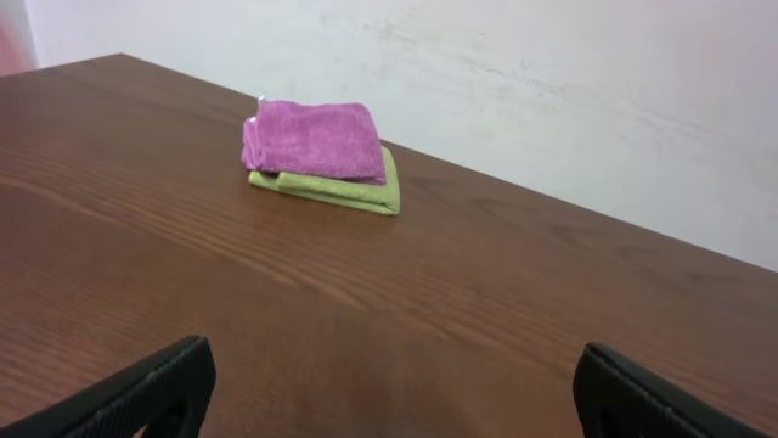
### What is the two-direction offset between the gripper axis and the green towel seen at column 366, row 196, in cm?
left by 2.8 / down by 9.8

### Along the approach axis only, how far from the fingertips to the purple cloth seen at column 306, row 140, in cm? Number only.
36.3

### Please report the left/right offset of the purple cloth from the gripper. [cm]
left by 9.5

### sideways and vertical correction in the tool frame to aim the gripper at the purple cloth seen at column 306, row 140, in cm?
left by 9.5 / down by 4.2

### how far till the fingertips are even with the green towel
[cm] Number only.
33.6

